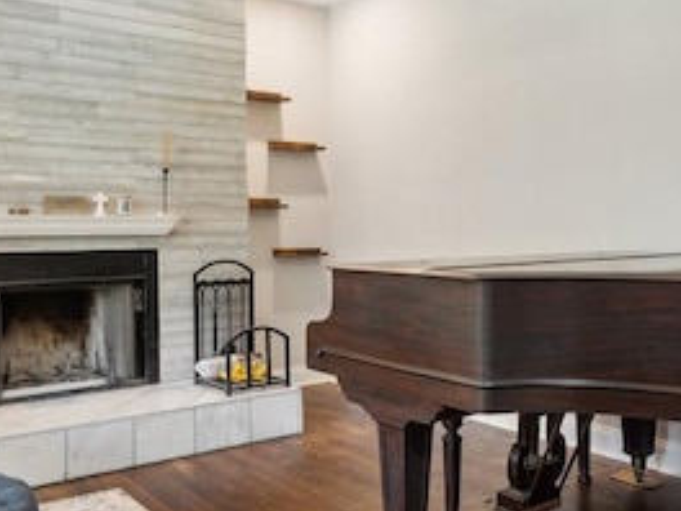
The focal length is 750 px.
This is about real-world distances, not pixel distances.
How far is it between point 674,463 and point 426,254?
1.96 m

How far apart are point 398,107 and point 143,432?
2633mm

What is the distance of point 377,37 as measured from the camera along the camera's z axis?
5173mm

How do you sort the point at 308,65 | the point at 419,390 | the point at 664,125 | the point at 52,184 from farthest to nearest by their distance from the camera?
the point at 308,65 > the point at 52,184 > the point at 664,125 > the point at 419,390

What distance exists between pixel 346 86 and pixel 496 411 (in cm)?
387

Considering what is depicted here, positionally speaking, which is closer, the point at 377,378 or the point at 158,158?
the point at 377,378

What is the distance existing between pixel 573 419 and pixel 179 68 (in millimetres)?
2992

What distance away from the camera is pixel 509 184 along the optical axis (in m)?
4.26

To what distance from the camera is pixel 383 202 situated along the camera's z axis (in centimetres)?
517

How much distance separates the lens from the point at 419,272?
85.2 inches

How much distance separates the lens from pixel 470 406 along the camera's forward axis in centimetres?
199

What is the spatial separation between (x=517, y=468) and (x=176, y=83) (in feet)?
9.66

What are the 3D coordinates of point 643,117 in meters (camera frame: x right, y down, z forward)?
(1.46, -0.66, 3.56)

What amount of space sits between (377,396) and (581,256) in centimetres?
140

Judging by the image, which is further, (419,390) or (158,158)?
(158,158)

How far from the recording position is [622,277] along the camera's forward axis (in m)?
1.92

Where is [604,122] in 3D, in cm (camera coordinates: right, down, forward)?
(134, -67, 374)

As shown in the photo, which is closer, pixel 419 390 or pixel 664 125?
pixel 419 390

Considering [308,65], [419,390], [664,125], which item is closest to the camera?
[419,390]

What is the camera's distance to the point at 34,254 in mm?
4030

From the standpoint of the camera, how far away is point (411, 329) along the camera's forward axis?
220 centimetres

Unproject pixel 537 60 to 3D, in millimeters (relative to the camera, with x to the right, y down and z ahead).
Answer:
(1084, -1066, 4060)

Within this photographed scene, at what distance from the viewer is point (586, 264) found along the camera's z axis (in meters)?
2.55
